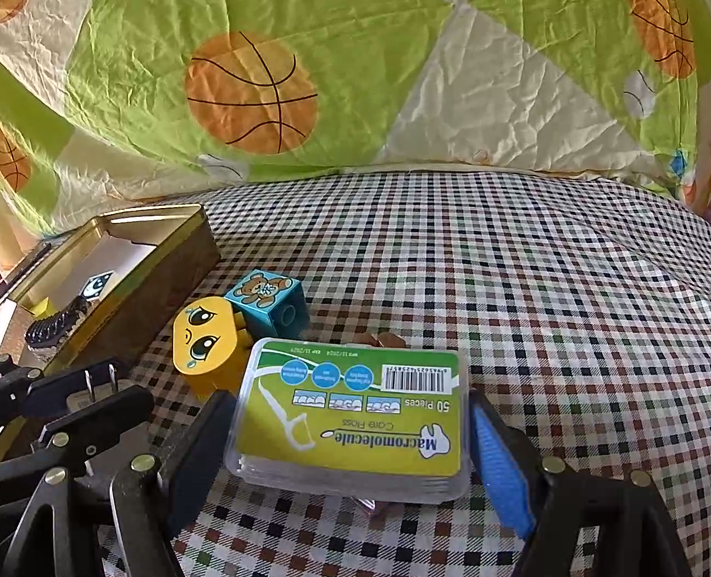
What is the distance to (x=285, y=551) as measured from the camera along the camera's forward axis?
0.104m

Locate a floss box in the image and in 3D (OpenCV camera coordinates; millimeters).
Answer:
(350, 414), at (-1, 39, 99)

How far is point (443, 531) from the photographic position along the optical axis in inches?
4.14

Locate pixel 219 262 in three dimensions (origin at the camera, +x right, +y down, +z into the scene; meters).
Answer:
(-0.121, -0.024, 0.284)

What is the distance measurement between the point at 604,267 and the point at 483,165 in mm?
199

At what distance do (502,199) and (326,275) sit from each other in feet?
0.662

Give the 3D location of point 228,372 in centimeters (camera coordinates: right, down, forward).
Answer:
(-6.2, 4.1, 15.4)

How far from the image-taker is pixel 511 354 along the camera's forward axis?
172 millimetres

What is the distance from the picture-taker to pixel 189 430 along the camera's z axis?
82 mm

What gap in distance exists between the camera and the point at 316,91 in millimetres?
317

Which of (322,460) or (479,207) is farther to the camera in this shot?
(479,207)

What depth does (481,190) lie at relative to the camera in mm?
336

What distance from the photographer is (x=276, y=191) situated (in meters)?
0.394

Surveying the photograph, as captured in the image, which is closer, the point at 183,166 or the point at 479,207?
the point at 479,207

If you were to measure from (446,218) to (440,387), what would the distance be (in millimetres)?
223

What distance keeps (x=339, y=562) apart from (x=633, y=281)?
0.278 meters

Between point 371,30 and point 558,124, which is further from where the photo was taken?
point 558,124

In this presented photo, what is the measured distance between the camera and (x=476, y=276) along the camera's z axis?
0.227 meters
